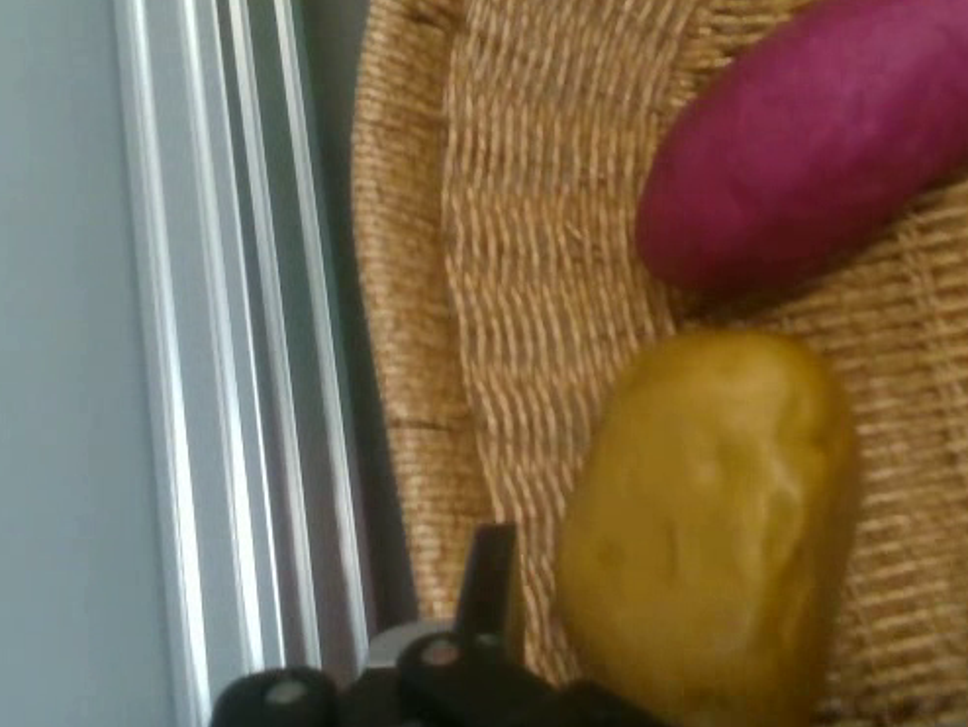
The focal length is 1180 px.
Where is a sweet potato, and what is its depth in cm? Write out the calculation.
Position in the image: (872, 114)
Endpoints: (804, 10), (930, 187)
Size in the image = sqrt((930 - 804)^2 + (187 - 10)^2) = 217 px
True size: about 4.6 cm
Distance = focal length * true size / size in the image = 1180 * 4.6 / 217 = 25.0 cm
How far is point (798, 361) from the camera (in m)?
0.250
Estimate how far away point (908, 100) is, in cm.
24.0
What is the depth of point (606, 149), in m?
0.310
